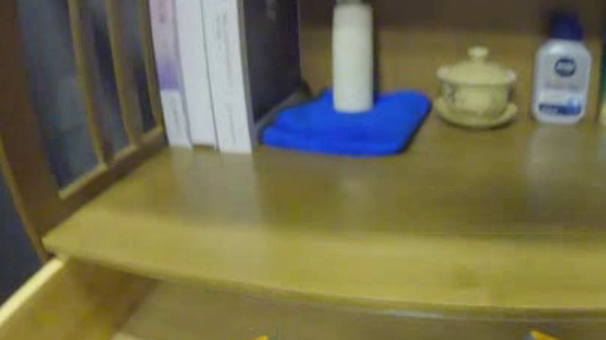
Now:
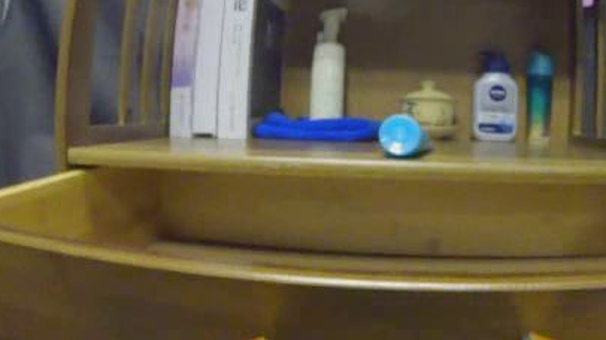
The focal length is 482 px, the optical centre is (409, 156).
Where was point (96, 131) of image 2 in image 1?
[71, 192]
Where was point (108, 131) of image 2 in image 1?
[87, 184]
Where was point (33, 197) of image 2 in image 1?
[24, 311]
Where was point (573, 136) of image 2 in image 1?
out of view
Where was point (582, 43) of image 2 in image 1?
out of view
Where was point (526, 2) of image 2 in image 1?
out of view
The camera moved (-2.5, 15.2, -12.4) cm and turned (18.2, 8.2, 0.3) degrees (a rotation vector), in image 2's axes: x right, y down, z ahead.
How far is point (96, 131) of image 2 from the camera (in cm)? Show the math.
Match in image 1: (71, 192)
Lens distortion: too large to triangulate
Depth by eye ≈ 36.5 cm
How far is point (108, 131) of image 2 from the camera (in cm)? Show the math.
Match in image 1: (87, 184)
Lens distortion: too large to triangulate
Depth by eye ≈ 38.5 cm
